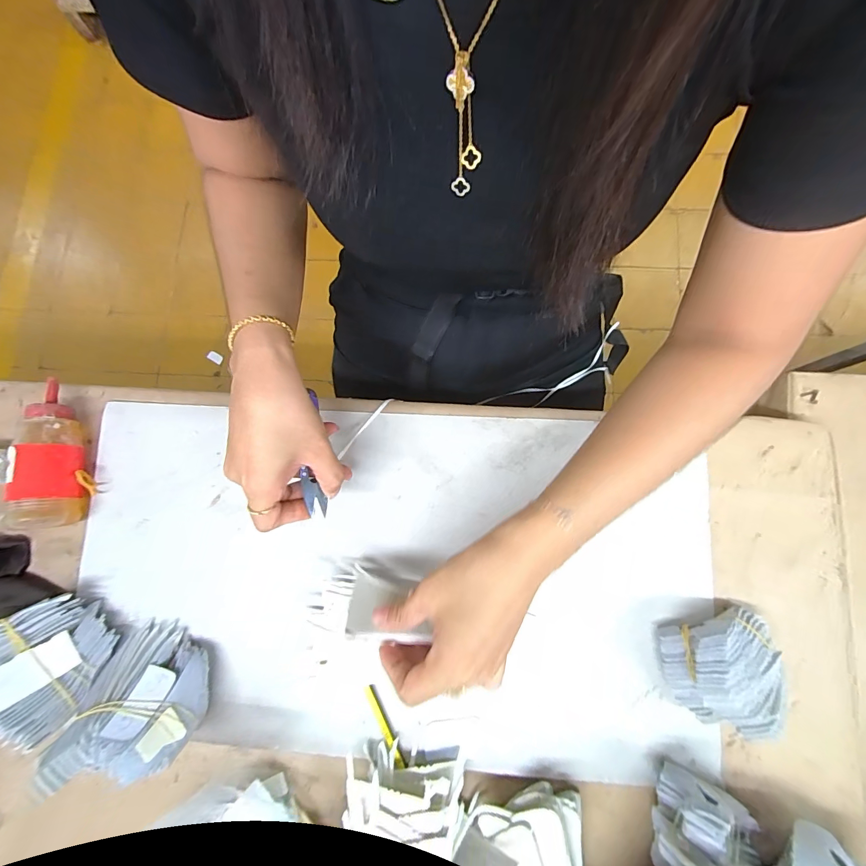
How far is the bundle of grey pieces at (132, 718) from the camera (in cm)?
32.0
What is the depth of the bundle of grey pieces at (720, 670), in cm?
30.5
